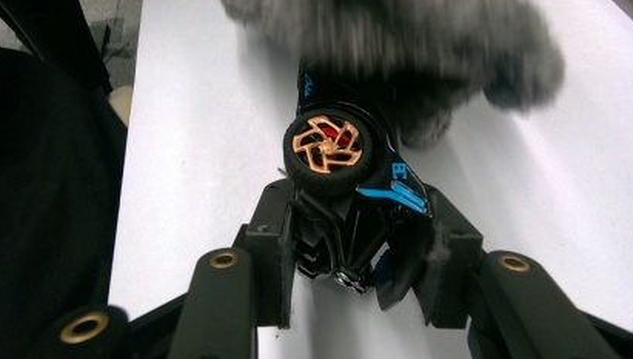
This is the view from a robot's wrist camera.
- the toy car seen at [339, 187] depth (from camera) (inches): 3
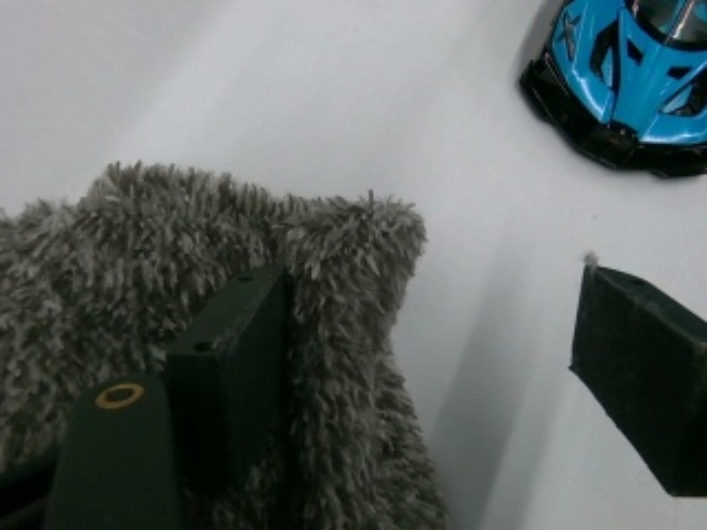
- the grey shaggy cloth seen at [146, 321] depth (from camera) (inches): 3
